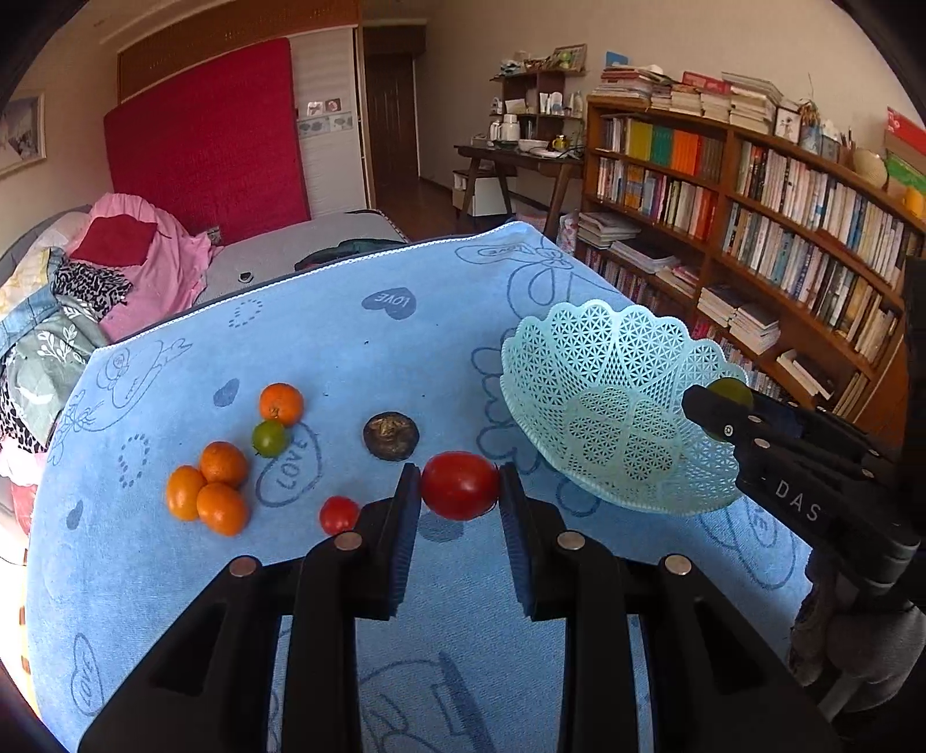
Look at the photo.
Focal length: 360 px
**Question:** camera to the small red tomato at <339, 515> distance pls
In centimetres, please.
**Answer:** It's 20.5 cm away.

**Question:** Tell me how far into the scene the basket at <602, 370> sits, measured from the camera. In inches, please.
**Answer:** Depth: 12.2 in.

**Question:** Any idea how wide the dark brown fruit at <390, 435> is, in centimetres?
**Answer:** I'd put it at 4.1 cm.

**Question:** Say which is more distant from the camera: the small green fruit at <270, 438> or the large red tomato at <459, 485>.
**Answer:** I'd go with the small green fruit.

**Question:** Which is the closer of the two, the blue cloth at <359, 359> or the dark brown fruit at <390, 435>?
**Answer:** Closer: the dark brown fruit

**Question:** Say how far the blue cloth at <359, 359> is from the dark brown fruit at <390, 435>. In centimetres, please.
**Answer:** 11.8 cm

